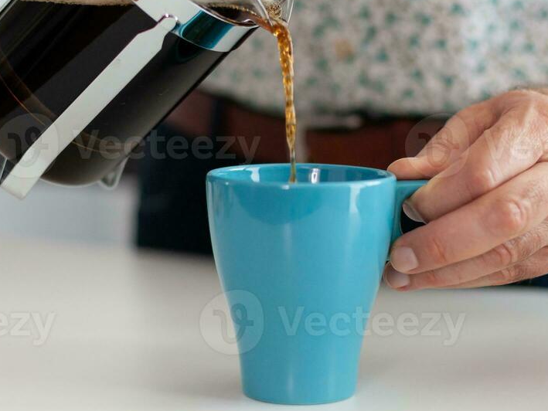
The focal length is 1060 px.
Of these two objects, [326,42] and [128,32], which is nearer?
[128,32]

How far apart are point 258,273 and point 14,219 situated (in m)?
2.48

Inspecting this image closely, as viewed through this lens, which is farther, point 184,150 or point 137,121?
point 184,150

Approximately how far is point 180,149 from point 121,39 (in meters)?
0.45

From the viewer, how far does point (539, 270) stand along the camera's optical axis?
2.05 ft

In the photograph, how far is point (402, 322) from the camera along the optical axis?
2.34 feet

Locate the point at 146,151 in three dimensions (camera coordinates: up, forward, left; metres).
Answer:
(0.05, 1.06, 0.13)

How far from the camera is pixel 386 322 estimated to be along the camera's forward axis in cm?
72

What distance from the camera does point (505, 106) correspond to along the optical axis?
606 mm

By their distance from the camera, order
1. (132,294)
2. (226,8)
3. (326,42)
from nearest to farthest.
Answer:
(226,8) → (132,294) → (326,42)

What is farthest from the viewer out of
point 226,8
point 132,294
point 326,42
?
point 326,42

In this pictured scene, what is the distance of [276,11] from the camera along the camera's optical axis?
0.54 metres

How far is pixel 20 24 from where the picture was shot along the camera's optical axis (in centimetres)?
59

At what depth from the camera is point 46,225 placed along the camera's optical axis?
292 centimetres

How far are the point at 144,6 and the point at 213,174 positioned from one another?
0.09 metres

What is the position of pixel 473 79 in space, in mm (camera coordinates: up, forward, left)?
(106, 883, -168)

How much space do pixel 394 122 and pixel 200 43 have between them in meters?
0.36

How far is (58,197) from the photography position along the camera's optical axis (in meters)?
2.88

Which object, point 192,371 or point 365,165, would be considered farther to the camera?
point 365,165

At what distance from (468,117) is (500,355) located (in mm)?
148

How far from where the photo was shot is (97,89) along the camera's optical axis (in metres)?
0.57

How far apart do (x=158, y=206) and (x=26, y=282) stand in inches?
9.9

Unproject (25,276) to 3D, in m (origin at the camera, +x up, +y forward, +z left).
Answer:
(-0.06, 0.83, 0.19)
